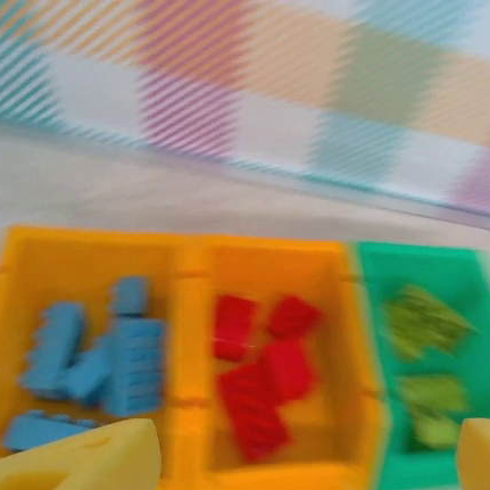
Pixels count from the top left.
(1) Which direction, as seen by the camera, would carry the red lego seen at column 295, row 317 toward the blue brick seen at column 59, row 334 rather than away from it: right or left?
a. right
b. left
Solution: b
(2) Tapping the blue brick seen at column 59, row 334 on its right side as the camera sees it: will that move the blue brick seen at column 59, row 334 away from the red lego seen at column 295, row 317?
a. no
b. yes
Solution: b
